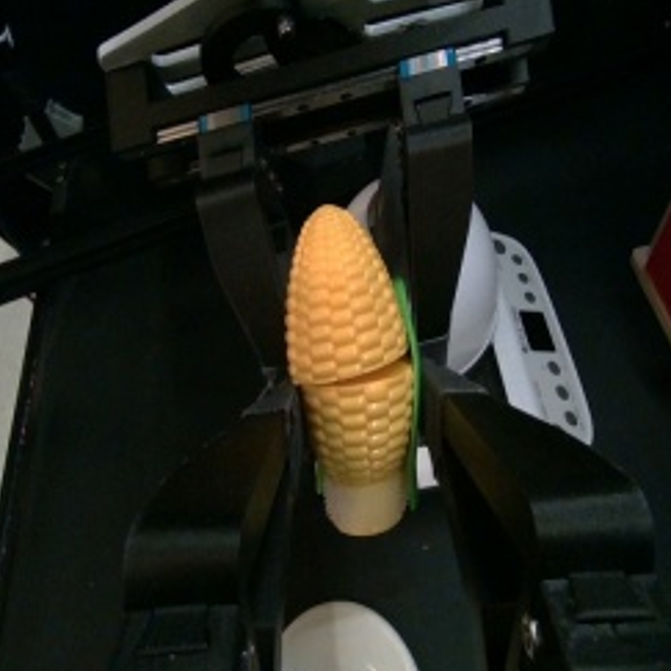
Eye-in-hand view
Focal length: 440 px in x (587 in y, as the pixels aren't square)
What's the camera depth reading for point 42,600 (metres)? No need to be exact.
0.29 metres
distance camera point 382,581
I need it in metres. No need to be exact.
0.26 metres
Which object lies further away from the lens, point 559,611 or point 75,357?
point 75,357
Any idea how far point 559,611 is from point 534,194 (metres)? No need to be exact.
0.41 metres
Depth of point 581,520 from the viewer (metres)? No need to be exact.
0.07 metres
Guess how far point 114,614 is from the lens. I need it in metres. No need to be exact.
0.28 metres
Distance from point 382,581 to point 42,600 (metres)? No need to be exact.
0.23 metres
